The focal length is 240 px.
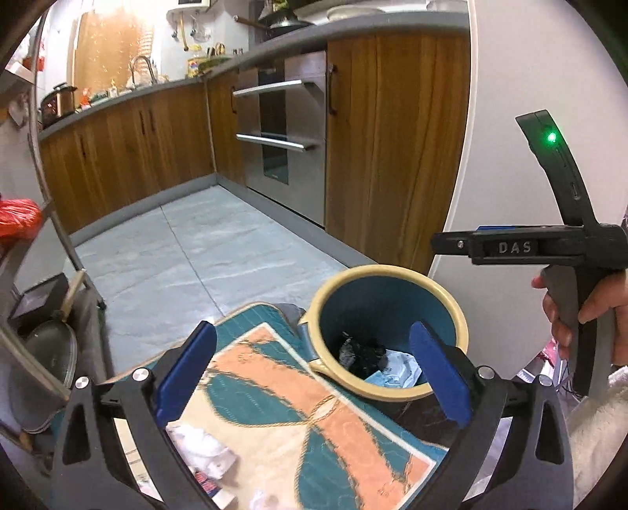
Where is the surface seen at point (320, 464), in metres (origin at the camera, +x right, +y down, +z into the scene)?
(0.011, 0.239, 0.203)

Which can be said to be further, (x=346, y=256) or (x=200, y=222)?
(x=200, y=222)

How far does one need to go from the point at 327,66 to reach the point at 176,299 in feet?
2.84

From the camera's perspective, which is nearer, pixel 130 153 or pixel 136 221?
pixel 130 153

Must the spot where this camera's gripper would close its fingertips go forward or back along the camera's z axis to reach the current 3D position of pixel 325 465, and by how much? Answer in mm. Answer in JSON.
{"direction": "forward", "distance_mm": 72}

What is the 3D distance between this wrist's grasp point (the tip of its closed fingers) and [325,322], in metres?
0.28

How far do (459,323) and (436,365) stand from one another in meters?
0.32

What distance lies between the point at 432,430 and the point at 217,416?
17.80 inches

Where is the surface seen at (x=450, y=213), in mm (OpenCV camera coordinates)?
(245, -78, 368)

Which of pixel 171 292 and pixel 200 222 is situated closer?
pixel 171 292

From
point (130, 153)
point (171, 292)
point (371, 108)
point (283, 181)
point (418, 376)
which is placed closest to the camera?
point (418, 376)

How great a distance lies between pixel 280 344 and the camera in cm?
33.9

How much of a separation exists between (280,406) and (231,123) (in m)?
1.25

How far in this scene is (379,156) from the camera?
552mm

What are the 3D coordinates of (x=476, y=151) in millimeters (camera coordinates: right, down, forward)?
(255, -163, 281)

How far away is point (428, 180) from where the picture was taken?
477 millimetres

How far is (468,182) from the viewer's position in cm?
31.5

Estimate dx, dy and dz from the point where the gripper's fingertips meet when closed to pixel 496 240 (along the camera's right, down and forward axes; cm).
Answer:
(11.3, -4.5, -1.5)

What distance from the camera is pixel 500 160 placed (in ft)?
0.84

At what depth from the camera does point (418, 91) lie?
38.6 cm

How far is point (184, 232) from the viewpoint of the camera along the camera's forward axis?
1.07 metres

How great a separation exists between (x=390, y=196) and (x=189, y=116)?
1342mm

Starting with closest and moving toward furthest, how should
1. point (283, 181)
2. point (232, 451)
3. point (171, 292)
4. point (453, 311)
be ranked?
point (232, 451)
point (453, 311)
point (171, 292)
point (283, 181)

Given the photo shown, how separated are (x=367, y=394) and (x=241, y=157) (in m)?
1.19

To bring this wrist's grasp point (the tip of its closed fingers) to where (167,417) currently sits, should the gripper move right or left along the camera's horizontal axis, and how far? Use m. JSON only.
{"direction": "left", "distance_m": 0.046}

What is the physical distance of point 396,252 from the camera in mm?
640

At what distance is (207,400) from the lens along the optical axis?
0.872 feet
